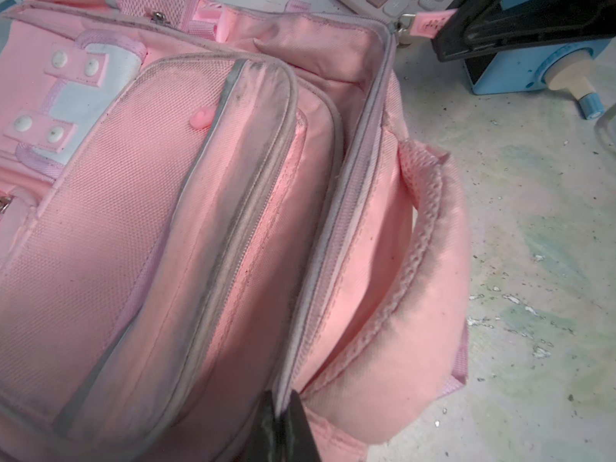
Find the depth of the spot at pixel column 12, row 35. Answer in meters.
0.171
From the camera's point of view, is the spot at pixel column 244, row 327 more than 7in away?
no
